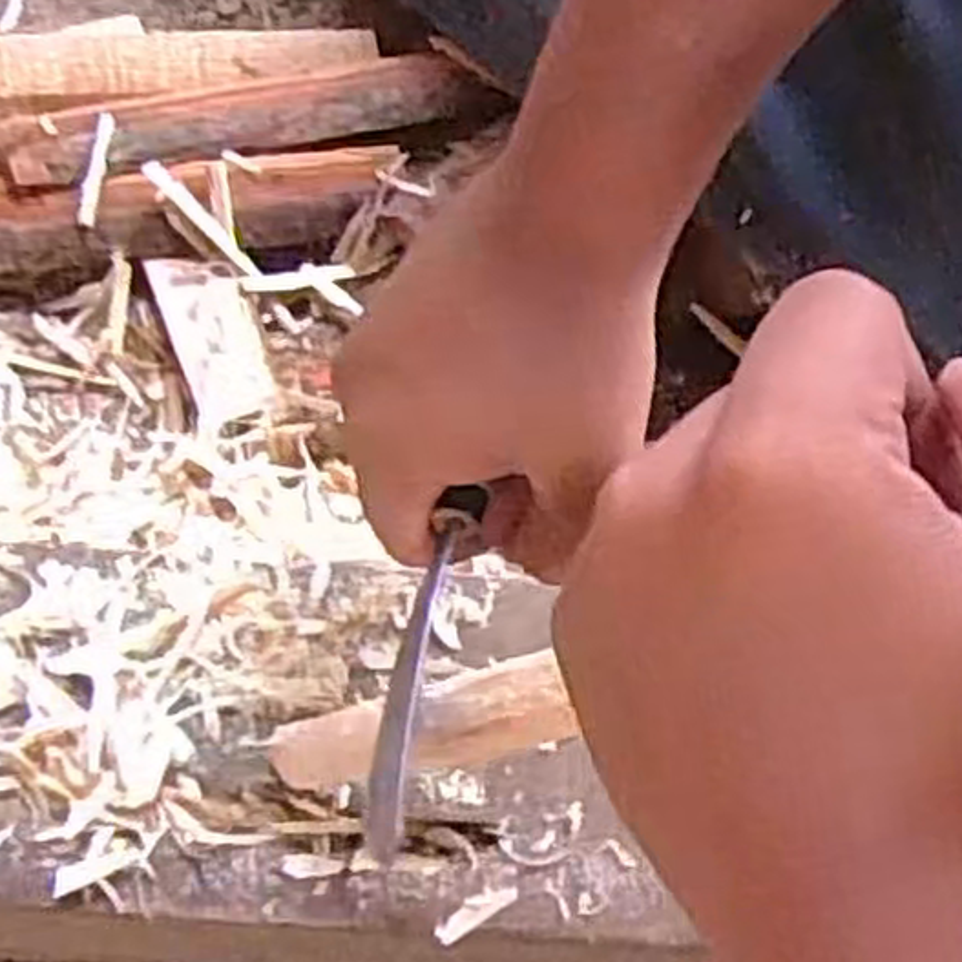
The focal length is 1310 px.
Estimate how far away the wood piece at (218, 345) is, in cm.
59.0
